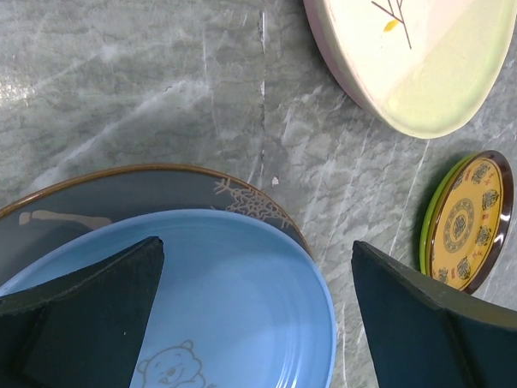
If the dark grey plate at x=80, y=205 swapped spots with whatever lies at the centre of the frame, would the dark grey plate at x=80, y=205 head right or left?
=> Right
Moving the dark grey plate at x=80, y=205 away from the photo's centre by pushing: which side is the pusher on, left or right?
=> Right
